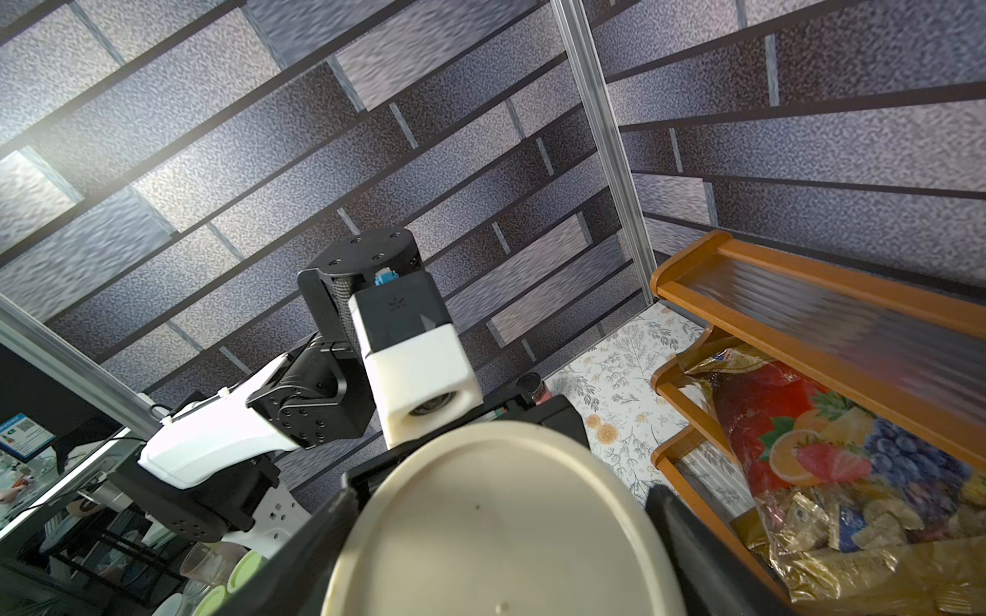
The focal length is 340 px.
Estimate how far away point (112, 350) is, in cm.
59.4
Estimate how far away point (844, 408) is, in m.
0.30
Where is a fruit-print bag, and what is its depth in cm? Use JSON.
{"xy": [871, 512], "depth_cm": 25.5}
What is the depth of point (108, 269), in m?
0.55
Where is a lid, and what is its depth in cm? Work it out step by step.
Position in the image: (484, 544)
Opposite edges: (358, 518), (648, 518)
Size in the image = 648 − 358 = 290 px
Real size ≈ 6.7 cm
Depth = focal length × real size / size in the image = 340 × 6.7 / 290 = 7.9 cm
